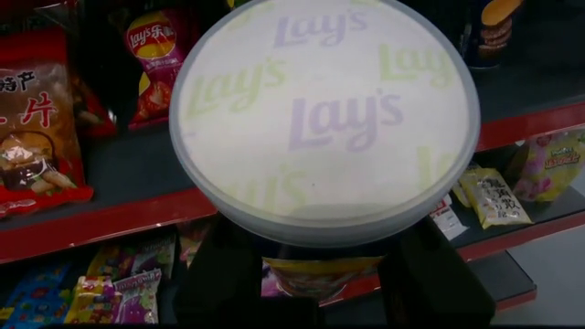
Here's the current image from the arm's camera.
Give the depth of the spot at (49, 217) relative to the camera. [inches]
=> 14.3 inches
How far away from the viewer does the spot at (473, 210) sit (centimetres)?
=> 81.8 centimetres
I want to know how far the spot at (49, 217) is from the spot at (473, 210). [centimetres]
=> 91.5 centimetres
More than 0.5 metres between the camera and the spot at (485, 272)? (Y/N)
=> Y
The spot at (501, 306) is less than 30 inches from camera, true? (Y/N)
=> N
